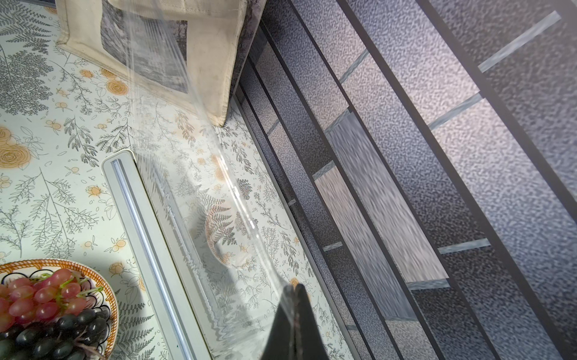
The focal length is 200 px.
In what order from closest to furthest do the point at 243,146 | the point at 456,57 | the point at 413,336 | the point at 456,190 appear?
the point at 456,57
the point at 456,190
the point at 413,336
the point at 243,146

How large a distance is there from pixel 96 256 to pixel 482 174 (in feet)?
2.075

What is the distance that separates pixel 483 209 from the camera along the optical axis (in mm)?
319

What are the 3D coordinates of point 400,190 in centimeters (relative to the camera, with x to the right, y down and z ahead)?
(21.3, 1.7, 39.6)

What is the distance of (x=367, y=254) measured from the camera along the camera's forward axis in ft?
1.554

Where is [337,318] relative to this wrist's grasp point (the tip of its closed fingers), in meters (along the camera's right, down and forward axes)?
(0.122, 0.290, 0.441)

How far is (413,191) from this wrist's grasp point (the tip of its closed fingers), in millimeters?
368

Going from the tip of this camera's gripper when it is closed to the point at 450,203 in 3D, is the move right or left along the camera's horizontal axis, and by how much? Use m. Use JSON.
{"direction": "right", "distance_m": 0.272}

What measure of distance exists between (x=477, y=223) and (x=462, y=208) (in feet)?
0.090

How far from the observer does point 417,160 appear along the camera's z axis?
0.363 metres

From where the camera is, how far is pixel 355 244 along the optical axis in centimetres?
49.0

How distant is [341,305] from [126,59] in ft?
2.451

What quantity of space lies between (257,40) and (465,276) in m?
0.686

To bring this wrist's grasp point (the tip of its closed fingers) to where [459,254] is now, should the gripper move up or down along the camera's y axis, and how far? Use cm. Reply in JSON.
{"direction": "down", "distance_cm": 6.9}

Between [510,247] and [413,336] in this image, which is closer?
[510,247]

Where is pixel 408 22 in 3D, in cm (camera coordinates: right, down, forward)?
(18.8, -23.8, 32.4)

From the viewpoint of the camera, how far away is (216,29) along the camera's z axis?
371 millimetres

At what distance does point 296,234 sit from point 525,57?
0.516m

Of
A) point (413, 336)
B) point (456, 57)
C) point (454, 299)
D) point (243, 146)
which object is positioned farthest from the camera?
point (243, 146)

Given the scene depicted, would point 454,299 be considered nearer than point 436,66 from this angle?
No

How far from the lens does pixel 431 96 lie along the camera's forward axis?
32.8cm

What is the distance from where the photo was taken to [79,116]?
1.325ft

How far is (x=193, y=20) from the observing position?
0.352 m

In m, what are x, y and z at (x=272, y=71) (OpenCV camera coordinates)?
(-0.053, -0.280, 0.549)

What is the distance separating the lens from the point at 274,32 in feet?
1.676

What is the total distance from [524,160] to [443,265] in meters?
0.202
